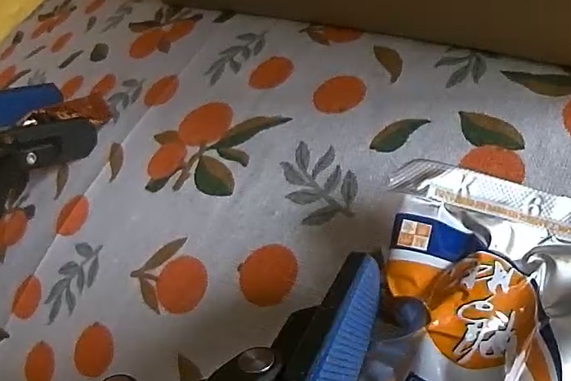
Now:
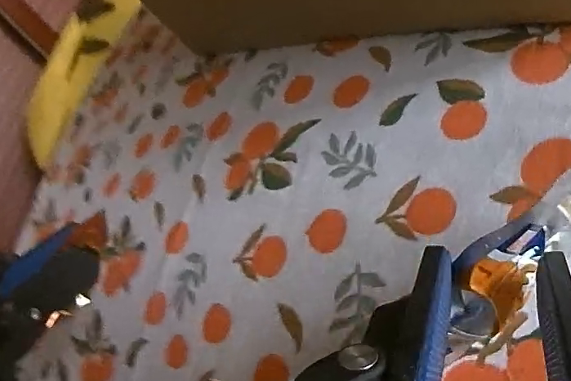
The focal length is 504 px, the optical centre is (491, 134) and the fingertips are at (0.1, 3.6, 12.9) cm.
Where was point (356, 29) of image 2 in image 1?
[362, 22]
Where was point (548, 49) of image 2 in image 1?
out of view
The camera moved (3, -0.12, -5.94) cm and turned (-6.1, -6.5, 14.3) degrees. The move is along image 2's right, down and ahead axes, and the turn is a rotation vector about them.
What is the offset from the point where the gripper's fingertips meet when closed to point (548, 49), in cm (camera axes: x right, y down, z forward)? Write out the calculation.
Same point in image 1: out of view, so can't triangulate
Estimated depth: about 22.3 cm
Right of the camera = (x - centre x) * depth / focal length = (548 - 491) * 22.3 / 504 = 2.5 cm
Down from the camera = (y - centre y) * depth / focal length = (49 - 134) * 22.3 / 504 = -3.8 cm
From the fingertips = (right, down, depth) - fingertips = (2.5, -3.8, 22.3) - (0.1, 3.6, 12.9) = (2.4, -7.4, 9.4) cm
Between the fingers? no
